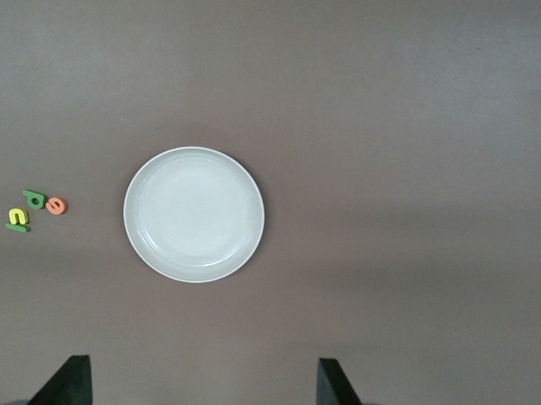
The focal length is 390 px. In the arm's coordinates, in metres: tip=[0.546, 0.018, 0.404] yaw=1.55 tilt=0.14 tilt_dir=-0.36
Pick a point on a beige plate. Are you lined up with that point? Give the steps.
Beige plate: at (194, 214)
Spot straight below the gripper: (235, 200)
Gap right in the image ≈ -0.061 m
Gap up in the image ≈ -0.021 m
Image right, in the arm's axes = (cos(yaw), sin(yaw)) = (cos(1.55), sin(1.55)) = (0.021, 1.000)
Image up, in the arm's axes = (-sin(yaw), cos(yaw)) = (-1.000, 0.021)
Move = gap right × image right + gap up × image up = -0.061 × (0.021, 1.000) + (-0.021) × (-1.000, 0.021) = (0.020, -0.061) m
Goal = tip + move = (0.546, 0.018) + (0.020, -0.061) = (0.566, -0.043) m
Length of the move = √(0.020² + (-0.061)²) = 0.064 m
Lined up (within 0.02 m)? 0.064 ≥ 0.02, so no
